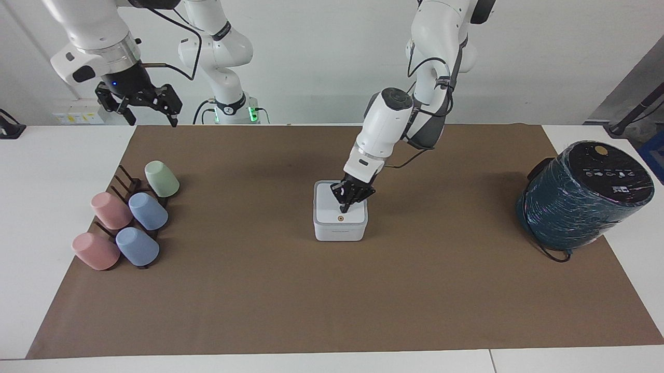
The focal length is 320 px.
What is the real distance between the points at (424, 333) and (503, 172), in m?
0.642
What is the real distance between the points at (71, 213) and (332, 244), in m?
0.814
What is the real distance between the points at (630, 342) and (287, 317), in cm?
88.1
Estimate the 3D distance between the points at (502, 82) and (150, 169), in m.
1.914
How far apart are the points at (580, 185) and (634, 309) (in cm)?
40.6
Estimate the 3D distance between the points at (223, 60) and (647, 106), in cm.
154.6
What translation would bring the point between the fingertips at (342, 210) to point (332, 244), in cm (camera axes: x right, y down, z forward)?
-2.7, 10.6, 6.1
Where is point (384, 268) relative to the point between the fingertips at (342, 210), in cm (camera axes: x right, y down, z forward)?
12.0, 16.8, 2.1
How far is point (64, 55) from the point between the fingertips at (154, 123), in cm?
21.1
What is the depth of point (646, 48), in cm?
174.7
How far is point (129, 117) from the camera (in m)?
0.693
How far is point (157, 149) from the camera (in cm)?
114.7
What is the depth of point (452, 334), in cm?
80.6
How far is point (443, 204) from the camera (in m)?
1.038
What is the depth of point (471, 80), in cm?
186.0
